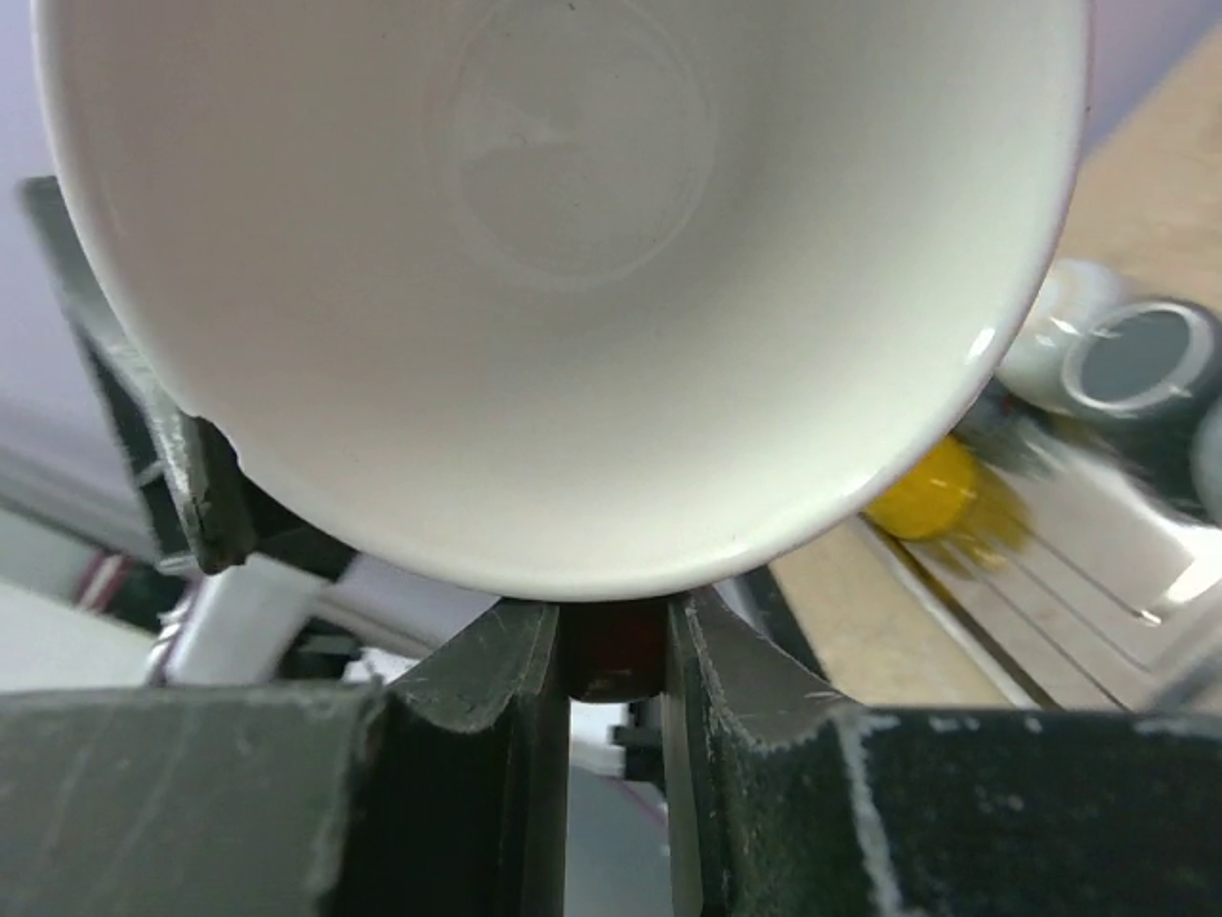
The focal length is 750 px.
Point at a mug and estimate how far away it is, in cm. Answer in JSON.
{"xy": [579, 300], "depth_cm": 14.7}
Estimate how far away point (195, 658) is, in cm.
44.0
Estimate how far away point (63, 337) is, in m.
0.61
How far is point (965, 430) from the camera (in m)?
0.57
